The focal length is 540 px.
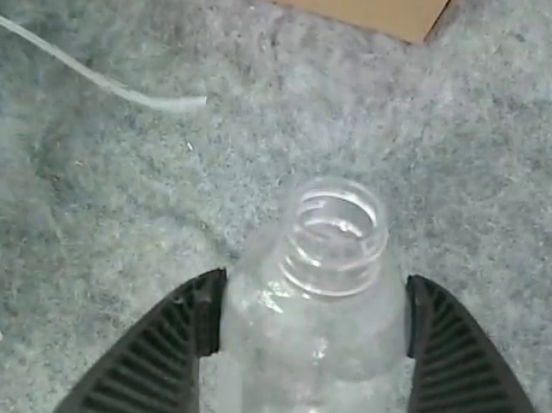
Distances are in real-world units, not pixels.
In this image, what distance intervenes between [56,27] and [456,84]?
158 mm

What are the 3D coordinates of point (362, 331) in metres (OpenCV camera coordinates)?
(0.020, 0.029, 0.126)

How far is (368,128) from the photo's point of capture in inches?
8.16

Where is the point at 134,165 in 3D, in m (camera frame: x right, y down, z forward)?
(-0.055, -0.016, 0.218)

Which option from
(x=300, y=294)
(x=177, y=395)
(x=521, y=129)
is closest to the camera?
(x=177, y=395)

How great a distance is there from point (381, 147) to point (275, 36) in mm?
60

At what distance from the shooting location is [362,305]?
0.127m

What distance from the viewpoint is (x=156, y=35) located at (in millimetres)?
217

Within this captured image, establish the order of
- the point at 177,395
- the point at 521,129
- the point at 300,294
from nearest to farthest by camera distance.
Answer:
1. the point at 177,395
2. the point at 300,294
3. the point at 521,129

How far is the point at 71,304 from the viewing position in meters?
0.221

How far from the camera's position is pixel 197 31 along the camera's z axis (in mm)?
215

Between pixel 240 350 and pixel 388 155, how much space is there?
0.108 m

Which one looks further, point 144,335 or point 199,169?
point 199,169

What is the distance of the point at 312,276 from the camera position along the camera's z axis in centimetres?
12.7

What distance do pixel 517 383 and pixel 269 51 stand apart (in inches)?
6.17

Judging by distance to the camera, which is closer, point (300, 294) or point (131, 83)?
point (300, 294)

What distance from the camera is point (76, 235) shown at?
0.221 meters

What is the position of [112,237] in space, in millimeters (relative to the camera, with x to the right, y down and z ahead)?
(-64, 12, 219)

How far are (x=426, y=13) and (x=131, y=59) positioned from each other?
0.374 feet

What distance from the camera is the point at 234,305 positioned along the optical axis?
0.418 feet

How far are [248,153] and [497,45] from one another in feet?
0.340

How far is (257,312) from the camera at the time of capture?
127 millimetres

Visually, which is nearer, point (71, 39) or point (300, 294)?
point (300, 294)
